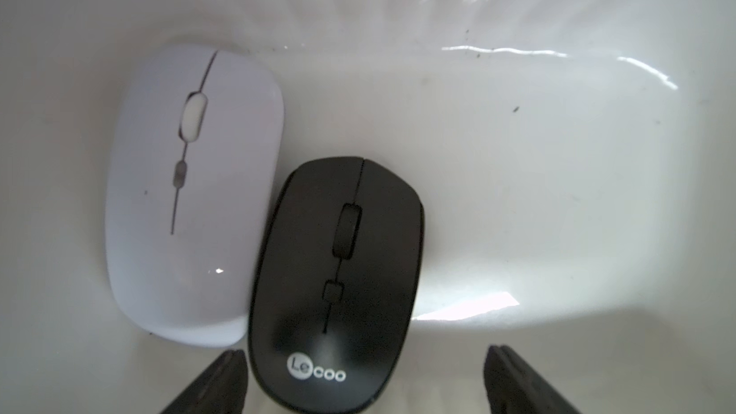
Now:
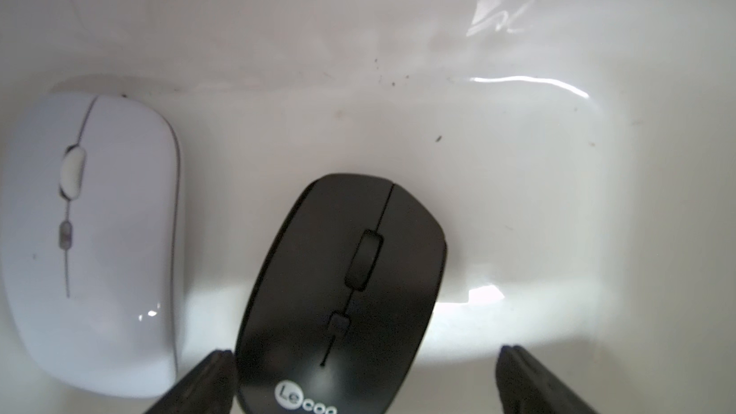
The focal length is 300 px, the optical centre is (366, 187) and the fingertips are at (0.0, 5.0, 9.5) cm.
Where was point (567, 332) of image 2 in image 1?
[622, 302]
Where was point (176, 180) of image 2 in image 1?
[281, 137]
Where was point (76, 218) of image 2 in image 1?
[190, 160]
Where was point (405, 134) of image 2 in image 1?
[485, 104]
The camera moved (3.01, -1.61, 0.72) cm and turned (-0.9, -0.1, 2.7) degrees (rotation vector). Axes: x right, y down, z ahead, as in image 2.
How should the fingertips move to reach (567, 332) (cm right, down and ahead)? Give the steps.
Match in image 1: (622, 302)
Lens distortion: small
Without the rotation = (622, 302) rotated by (0.9, 0.1, -2.7) degrees = (626, 285)
Shift in x = 626 - 567 = 59 px
Pixels from centre = 626 - 366 = 260 px
Depth = (focal length * move right - pixels from centre * move ahead) / shift = (300 * 3.01 - 260 * 0.72) / 59 = (903 - 187.2) / 59 = 715.8 / 59 = 12.1 cm
Right of the camera ~ 8.1 cm
Down from the camera ~ 5.5 cm
Offset = (right, down, depth) - fingertips = (8.1, 5.5, 12.1) - (0.0, 5.0, 9.5) = (8.1, 0.5, 2.6) cm
Between the fingers? no
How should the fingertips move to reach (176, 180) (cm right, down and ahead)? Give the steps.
Match in image 1: (281, 137)
Lens distortion: small
Without the rotation = (281, 137) rotated by (0.9, 0.1, -2.7) degrees = (279, 136)
Shift in x = 279 - 176 = 103 px
Pixels from centre = 279 - 366 = -87 px
Depth = (focal length * move right - pixels from centre * move ahead) / shift = (300 * 3.01 - (-87) * 0.72) / 103 = (903 - (-62.64)) / 103 = 965.64 / 103 = 9.4 cm
Right of the camera = (x - centre x) * depth / focal length = (176 - 366) * 9.4 / 300 = -6.0 cm
Down from the camera = (y - centre y) * depth / focal length = (180 - 187) * 9.4 / 300 = -0.2 cm
Offset = (right, down, depth) - fingertips = (-6.0, -0.2, 9.4) - (0.0, 5.0, 9.5) = (-6.0, -5.2, -0.1) cm
Between the fingers? no
